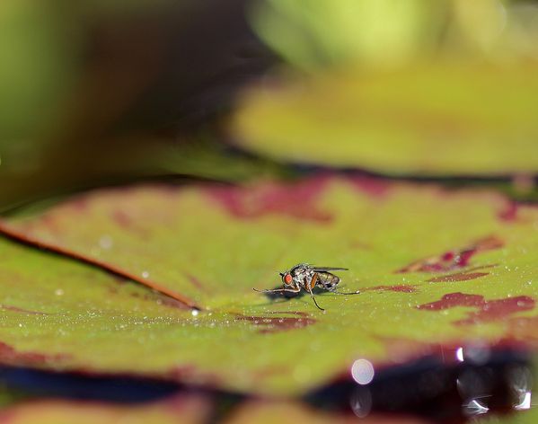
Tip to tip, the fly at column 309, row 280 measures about 1.0 cm.
